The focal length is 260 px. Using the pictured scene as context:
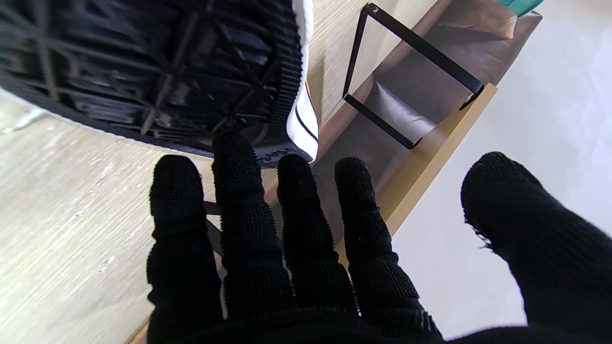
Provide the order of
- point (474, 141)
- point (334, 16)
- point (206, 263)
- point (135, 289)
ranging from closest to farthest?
point (206, 263) < point (334, 16) < point (135, 289) < point (474, 141)

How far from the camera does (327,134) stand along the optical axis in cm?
48.9

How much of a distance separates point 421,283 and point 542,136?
1.173 ft

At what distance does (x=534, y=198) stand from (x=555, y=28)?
757 millimetres

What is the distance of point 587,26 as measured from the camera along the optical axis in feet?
1.841

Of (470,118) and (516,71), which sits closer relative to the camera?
(470,118)

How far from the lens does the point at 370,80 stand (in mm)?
518

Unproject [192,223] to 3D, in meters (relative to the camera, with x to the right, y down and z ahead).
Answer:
(-0.041, 0.018, 0.090)

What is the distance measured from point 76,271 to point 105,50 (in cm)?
19.0

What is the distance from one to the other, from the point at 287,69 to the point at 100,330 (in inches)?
14.30

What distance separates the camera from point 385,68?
0.531 metres

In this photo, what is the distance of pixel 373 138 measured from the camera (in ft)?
1.620

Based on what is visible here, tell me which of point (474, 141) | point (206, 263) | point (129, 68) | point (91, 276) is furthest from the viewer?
point (474, 141)

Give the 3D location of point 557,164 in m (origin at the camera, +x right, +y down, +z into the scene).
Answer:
(0.439, -0.010, 0.462)

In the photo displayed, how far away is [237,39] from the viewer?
63 millimetres

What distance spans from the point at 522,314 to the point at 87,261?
1.787ft

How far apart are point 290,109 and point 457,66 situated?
0.239 metres

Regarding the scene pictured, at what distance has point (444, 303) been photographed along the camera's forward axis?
1.332ft

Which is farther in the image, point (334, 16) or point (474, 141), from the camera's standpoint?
point (474, 141)

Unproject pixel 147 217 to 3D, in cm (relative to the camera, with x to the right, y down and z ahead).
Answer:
(-13.2, 3.8, 20.8)

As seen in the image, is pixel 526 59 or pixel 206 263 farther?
pixel 526 59

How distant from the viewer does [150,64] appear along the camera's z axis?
65 millimetres

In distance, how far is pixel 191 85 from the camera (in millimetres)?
76
